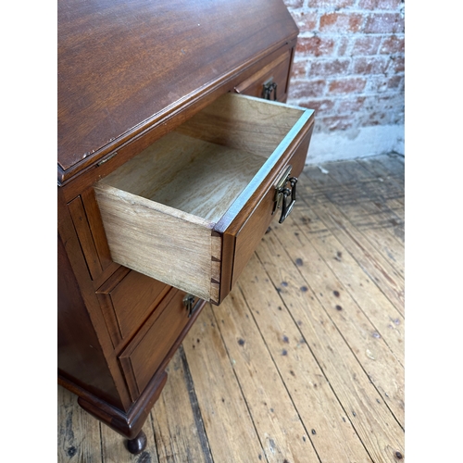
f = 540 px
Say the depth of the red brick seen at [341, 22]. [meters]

2.399

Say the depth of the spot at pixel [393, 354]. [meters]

1.909

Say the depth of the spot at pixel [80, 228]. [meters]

1.134

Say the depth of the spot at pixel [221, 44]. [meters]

1.467

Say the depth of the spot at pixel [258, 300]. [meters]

2.068

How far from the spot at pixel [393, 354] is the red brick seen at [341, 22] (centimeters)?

145.4

